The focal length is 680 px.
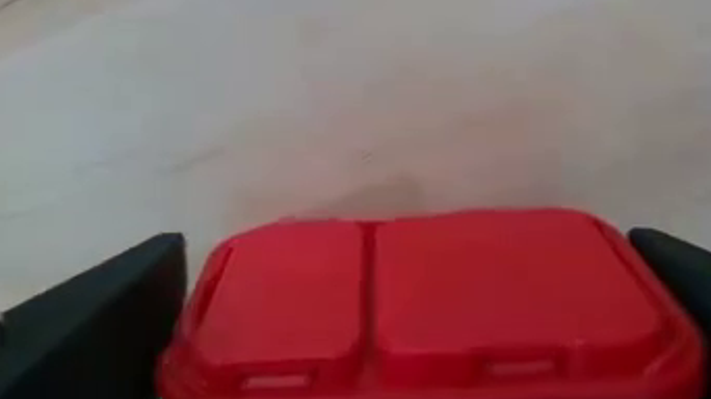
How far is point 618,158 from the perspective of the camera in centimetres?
11.3

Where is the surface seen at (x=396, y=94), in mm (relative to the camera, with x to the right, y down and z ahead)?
(7, -17, 111)

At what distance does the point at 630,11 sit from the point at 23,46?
0.323 ft

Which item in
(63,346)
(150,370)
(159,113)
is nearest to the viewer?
(63,346)

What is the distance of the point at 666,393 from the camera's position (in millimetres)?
75

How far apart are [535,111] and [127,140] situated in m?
0.069

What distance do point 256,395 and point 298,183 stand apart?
0.046 metres

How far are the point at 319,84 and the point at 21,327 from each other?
0.058 m

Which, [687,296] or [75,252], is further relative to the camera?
[75,252]

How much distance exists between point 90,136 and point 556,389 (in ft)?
0.276

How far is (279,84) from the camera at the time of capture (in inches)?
4.35

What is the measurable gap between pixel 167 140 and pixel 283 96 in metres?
0.022

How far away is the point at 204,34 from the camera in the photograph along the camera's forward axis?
0.108 m

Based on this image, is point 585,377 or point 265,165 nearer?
point 585,377

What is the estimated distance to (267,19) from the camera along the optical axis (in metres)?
0.107

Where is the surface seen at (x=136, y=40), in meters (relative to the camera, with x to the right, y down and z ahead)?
(-0.036, -0.026, 0.108)

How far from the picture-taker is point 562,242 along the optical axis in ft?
0.321

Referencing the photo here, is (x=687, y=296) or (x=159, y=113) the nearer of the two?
(x=687, y=296)

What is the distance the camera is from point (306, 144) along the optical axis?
0.374ft

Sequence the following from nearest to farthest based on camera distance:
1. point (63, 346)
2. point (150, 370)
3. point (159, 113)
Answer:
point (63, 346)
point (150, 370)
point (159, 113)

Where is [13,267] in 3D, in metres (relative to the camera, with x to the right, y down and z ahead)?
(-0.063, 0.012, 0.125)

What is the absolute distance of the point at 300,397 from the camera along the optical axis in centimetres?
7.8

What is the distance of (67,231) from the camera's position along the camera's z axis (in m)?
0.122
